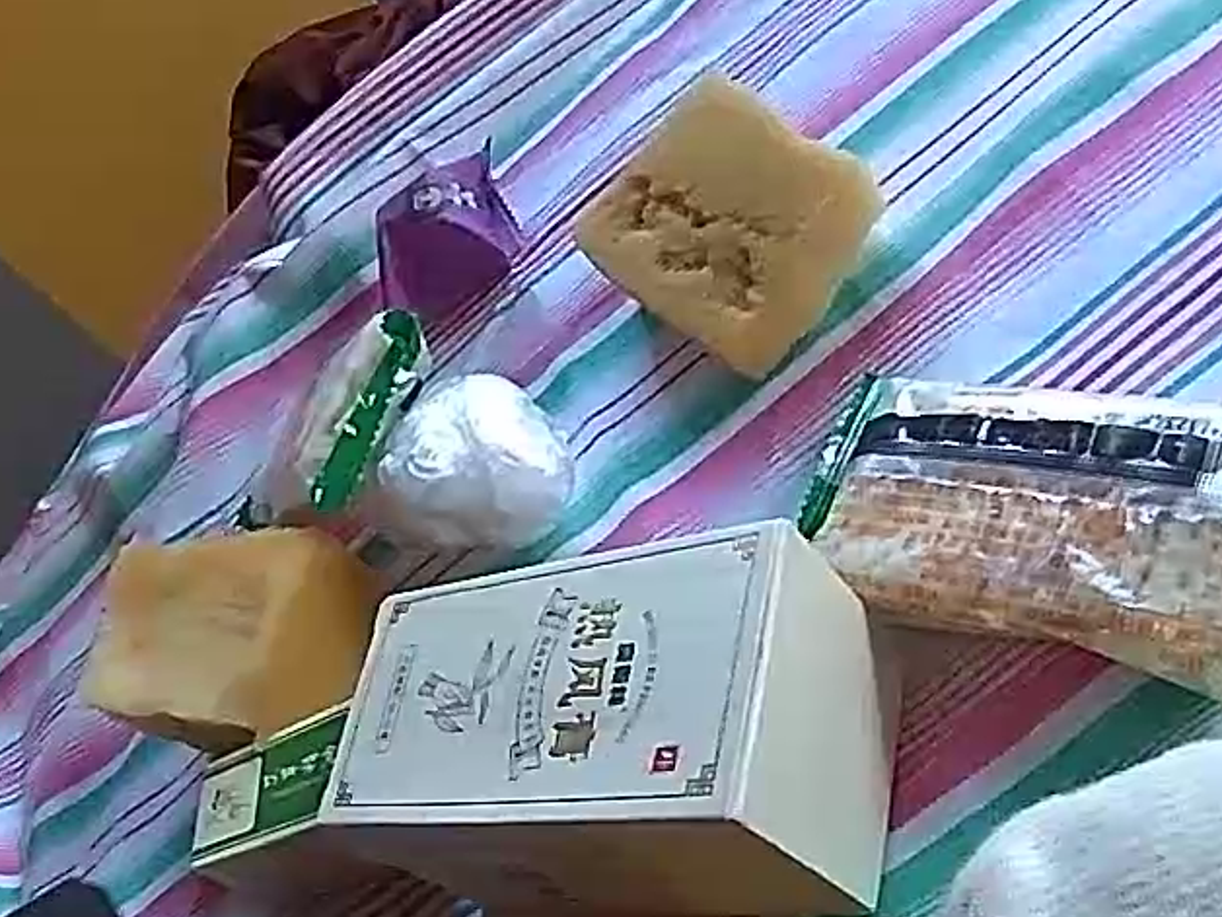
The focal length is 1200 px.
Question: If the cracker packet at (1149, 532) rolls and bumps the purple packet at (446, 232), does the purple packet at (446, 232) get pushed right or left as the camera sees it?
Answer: left

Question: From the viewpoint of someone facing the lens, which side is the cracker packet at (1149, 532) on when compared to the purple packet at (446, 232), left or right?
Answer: left

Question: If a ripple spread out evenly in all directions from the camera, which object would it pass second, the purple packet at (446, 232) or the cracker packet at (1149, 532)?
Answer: the purple packet

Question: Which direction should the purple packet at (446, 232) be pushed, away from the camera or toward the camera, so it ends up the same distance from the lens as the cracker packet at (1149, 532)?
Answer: toward the camera

